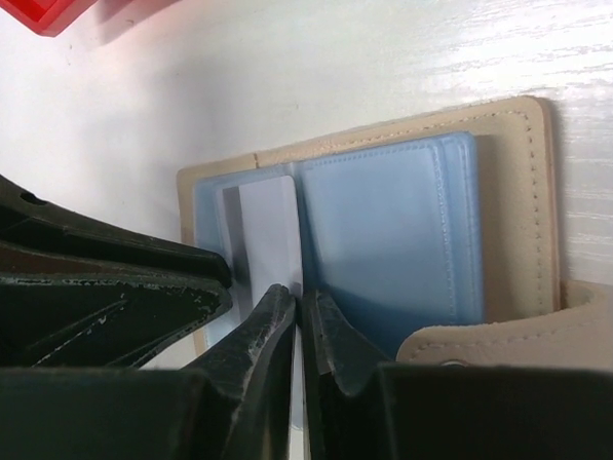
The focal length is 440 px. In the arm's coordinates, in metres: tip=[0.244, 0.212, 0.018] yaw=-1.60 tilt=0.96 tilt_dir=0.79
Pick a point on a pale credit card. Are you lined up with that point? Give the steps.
Pale credit card: pixel (270, 231)
Where the gripper would land if lowered vertically: (299, 298)
Error right in the image ≈ -0.021 m
Error up in the image ≈ 0.018 m
Image right, in the arm's axes = (cos(yaw), sin(yaw)) = (cos(-1.60), sin(-1.60)) = (-0.029, -1.000)
Image up, in the arm's axes = (-sin(yaw), cos(yaw)) = (1.000, -0.029)
Move = error right * image right + error up * image up = -0.021 * (-0.029, -1.000) + 0.018 * (1.000, -0.029) = (0.019, 0.020) m
Target = tip + move = (0.244, 0.212) + (0.019, 0.020) = (0.263, 0.232) m
Length of the move = sqrt(0.019^2 + 0.020^2) = 0.028 m
Lined up (within 0.02 m)? 0.028 >= 0.02, so no
